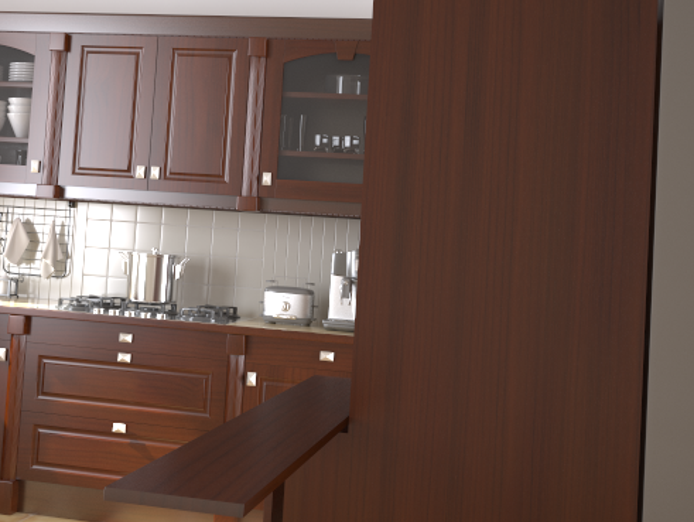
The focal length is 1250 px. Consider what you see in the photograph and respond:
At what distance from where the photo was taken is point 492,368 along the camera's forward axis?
2.58 metres

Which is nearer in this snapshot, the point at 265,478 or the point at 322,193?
the point at 265,478

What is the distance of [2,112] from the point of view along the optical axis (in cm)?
508

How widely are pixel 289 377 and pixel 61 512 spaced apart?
1.07 m

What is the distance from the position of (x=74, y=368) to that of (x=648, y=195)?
116 inches

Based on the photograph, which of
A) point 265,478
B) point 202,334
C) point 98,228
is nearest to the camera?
point 265,478

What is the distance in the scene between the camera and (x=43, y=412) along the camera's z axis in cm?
492

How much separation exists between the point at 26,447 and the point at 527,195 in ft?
9.87

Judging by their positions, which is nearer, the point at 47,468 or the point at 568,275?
the point at 568,275

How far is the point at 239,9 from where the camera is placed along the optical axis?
540 cm

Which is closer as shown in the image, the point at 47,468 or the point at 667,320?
the point at 667,320

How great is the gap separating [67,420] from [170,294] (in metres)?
0.65

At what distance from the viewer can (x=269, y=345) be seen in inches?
189

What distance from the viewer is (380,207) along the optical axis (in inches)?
103

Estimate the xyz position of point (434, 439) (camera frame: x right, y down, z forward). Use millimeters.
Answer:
(172, 355, 2595)

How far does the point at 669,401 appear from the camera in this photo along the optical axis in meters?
2.53

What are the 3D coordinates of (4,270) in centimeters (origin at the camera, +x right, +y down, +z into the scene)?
(-154, 5, 553)

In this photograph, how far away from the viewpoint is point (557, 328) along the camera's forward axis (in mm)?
2560

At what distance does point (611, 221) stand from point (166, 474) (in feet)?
3.68

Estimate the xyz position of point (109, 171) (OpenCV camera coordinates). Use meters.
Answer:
(-0.96, -0.36, 5.01)

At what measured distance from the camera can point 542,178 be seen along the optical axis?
2.56 metres

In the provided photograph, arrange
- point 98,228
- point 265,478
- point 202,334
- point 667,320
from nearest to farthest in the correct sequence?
point 265,478 < point 667,320 < point 202,334 < point 98,228

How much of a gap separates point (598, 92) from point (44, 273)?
345 centimetres
